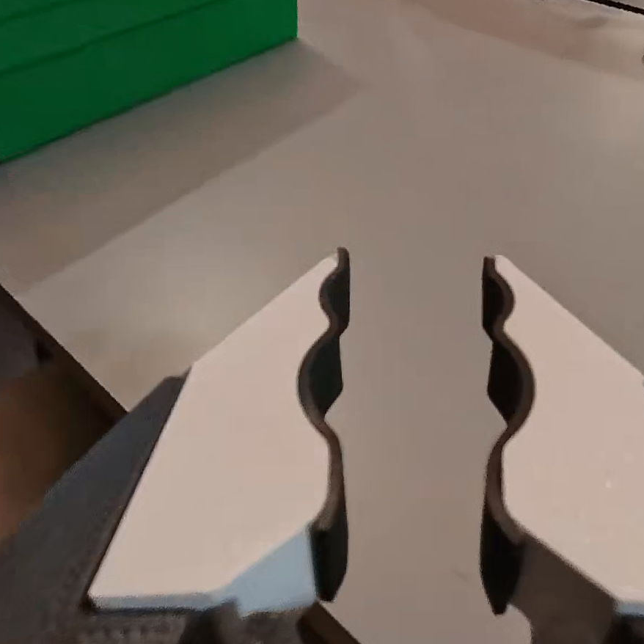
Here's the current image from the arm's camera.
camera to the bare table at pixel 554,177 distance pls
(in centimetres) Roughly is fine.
34 cm, roughly.
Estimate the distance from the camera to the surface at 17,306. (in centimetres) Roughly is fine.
Its depth is about 31 cm.
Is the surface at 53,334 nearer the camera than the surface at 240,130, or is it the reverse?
Should be the surface at 53,334.
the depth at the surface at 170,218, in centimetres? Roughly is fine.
That's 34 cm.
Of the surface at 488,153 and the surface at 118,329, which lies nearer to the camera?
It's the surface at 118,329.
